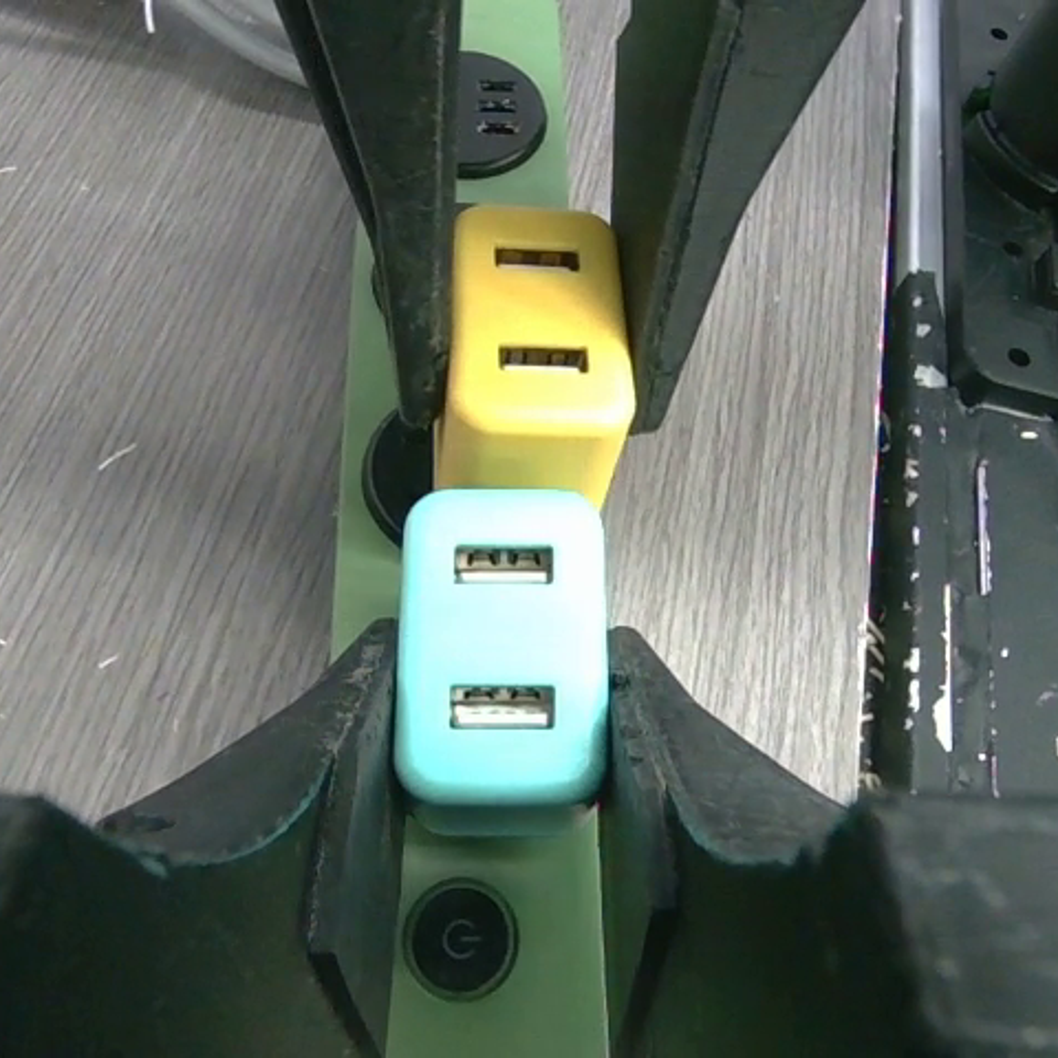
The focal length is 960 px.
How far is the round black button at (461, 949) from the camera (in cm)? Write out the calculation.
Real size ≈ 1.7 cm
Opposite edges: (461, 880), (461, 999)
Size in the image = 999 − 880 = 119 px
Depth = focal length × real size ÷ size in the image = 960 × 1.7 ÷ 119 = 13.7 cm
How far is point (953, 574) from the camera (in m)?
0.228
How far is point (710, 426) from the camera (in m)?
0.238
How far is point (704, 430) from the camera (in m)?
0.238
